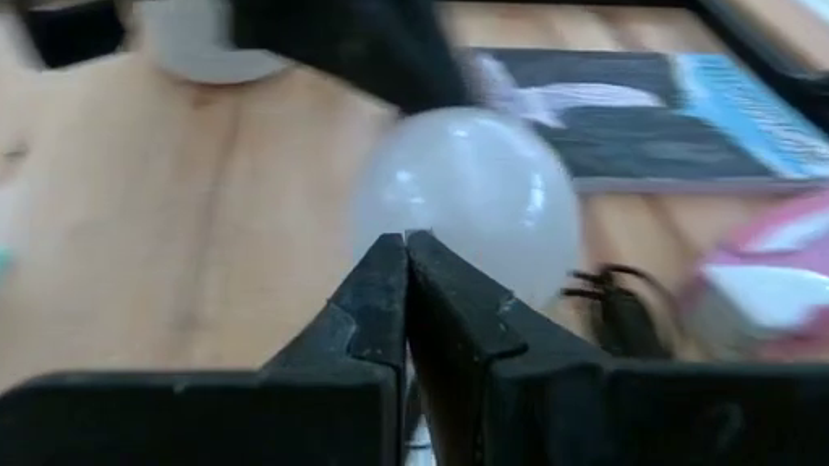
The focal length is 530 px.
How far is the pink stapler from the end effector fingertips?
around 211 millimetres
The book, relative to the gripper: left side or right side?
right
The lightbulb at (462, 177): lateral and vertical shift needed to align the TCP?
16 millimetres to the right and 10 millimetres up
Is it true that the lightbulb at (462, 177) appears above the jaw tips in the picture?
yes
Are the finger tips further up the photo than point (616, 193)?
no
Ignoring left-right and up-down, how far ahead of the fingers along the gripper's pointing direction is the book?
around 246 millimetres
